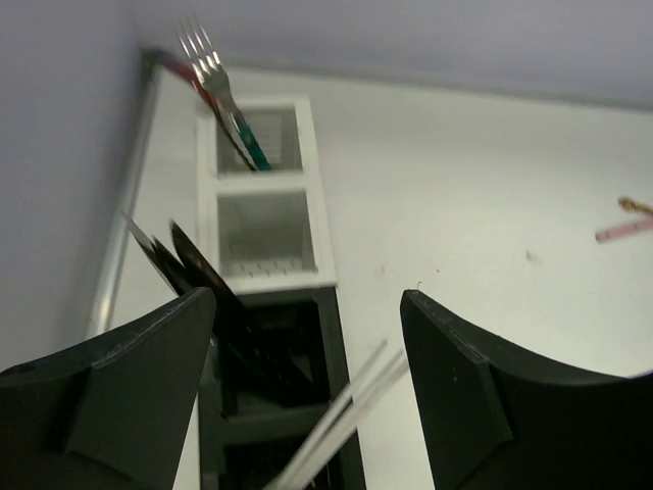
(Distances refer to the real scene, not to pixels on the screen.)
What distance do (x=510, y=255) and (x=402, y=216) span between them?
0.142m

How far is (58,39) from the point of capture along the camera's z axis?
1.142ft

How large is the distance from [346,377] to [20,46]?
0.348 metres

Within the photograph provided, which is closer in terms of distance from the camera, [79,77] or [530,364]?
[530,364]

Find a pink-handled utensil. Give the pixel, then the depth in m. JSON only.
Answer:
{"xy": [622, 230], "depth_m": 0.520}

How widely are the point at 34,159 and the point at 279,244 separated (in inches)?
8.88

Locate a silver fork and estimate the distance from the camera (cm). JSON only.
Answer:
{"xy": [209, 61], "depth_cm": 33.4}

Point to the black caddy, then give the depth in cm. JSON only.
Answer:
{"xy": [337, 357], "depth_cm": 28.9}

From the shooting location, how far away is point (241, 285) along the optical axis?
0.986ft

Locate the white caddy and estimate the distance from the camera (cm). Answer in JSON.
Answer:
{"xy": [317, 204], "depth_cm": 33.4}

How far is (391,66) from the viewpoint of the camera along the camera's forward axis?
0.578 m

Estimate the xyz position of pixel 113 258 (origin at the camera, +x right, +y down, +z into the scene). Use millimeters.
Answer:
(-236, 9, 448)

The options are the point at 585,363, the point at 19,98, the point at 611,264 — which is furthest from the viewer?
the point at 611,264

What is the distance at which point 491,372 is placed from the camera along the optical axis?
0.073 m

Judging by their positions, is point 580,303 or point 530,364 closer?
point 530,364

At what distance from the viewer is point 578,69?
0.577m

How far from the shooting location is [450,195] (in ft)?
1.677

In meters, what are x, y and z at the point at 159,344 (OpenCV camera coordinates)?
(-0.041, 0.024, 0.101)

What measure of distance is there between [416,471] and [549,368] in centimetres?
36.9

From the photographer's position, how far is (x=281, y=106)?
37.2 centimetres

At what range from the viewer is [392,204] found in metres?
0.496
